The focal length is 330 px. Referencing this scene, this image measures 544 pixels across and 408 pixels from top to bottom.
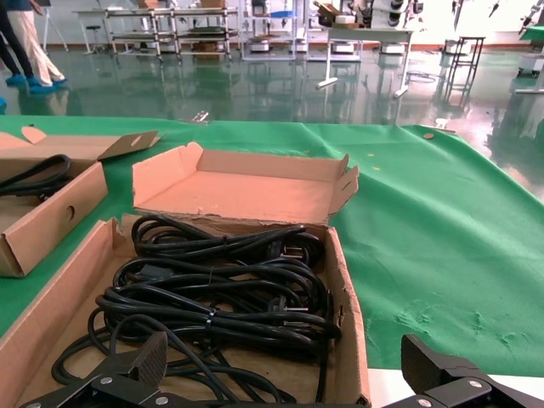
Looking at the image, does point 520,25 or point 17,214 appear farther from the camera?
point 520,25

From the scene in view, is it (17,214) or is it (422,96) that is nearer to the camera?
(17,214)

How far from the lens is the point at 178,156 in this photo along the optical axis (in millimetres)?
495

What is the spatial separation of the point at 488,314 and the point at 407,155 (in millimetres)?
348

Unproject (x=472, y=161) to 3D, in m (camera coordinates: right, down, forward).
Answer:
(0.332, -0.074, 0.553)

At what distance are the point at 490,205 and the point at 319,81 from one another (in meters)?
3.649

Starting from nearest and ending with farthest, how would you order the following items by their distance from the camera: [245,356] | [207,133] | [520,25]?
[245,356]
[207,133]
[520,25]

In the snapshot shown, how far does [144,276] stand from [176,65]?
194.39 inches

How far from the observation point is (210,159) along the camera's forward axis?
0.550 meters

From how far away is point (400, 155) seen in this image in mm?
586

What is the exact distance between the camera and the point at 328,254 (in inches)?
12.51

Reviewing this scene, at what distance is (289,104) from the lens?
3.185m

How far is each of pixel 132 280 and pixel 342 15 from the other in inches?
123.67

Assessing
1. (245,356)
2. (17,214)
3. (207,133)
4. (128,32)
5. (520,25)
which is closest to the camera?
(245,356)

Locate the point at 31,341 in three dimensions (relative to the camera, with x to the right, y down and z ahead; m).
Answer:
(-0.182, 0.102, 0.247)

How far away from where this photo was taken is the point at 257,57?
4.684 m

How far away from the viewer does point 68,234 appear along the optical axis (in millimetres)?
401

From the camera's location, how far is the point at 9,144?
59.5cm

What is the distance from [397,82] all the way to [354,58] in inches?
32.64

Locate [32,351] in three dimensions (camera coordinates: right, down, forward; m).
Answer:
(-0.182, 0.110, 0.249)

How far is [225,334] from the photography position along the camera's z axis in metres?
0.253

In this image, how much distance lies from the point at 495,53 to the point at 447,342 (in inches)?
239.70
